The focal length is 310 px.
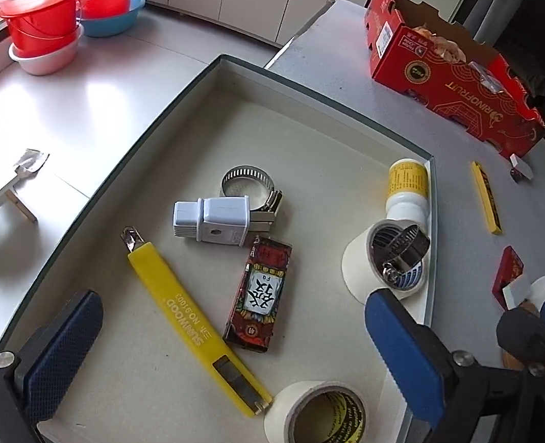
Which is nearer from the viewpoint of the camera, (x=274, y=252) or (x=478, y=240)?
(x=274, y=252)

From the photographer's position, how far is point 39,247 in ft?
2.050

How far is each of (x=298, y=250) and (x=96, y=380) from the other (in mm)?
144

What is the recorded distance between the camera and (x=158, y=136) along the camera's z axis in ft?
0.623

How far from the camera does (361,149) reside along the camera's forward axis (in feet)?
0.873

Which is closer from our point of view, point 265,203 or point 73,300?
point 73,300

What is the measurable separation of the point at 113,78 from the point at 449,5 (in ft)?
3.937

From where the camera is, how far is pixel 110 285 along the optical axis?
0.155 metres

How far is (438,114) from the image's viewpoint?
0.368m

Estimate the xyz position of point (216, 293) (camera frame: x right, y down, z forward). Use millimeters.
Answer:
(-31, 41, 172)

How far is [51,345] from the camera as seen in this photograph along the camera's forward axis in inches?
2.63

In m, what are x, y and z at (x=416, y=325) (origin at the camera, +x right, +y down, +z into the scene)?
(0.046, 0.033, 0.088)

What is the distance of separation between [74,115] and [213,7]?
2.566 ft

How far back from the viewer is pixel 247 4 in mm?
1078

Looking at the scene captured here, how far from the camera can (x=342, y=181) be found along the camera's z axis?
9.61 inches

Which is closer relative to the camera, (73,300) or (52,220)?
(73,300)

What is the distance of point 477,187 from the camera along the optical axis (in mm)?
316

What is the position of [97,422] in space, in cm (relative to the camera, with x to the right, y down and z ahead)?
(-8.5, 10.6, 11.8)

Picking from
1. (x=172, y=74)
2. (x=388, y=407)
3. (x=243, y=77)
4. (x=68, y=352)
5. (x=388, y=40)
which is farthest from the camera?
(x=172, y=74)

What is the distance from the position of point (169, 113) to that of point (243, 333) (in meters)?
0.144

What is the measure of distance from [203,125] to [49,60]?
1095mm

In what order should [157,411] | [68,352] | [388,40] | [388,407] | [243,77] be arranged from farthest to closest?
[388,40] > [243,77] > [388,407] > [157,411] > [68,352]

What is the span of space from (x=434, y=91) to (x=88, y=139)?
2.971 ft
